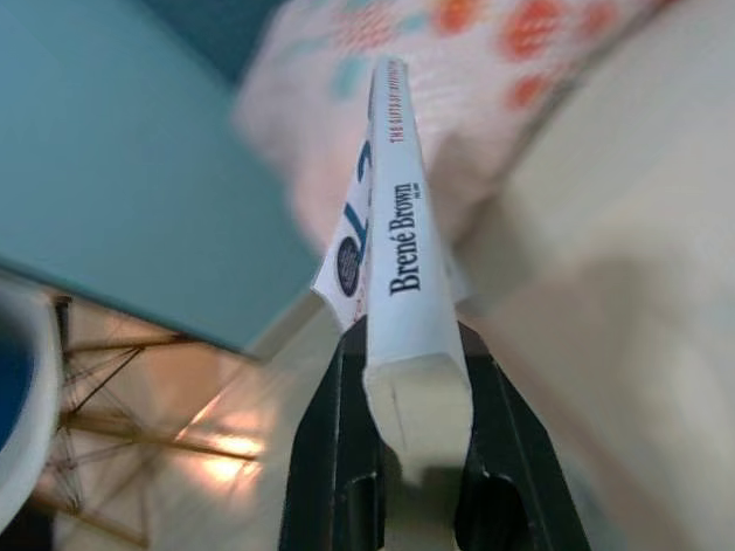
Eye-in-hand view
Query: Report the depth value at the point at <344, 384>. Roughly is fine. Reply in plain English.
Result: Its depth is about 8 centimeters.
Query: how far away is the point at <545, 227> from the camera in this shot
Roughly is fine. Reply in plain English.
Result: 35 centimeters.
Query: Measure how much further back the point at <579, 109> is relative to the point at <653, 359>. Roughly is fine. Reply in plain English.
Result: By about 12 centimeters.
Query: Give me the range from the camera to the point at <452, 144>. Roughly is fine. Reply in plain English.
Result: Close to 36 centimeters.
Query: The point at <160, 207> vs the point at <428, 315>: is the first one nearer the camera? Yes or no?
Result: no
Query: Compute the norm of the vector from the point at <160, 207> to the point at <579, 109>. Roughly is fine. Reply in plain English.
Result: About 68 centimeters.
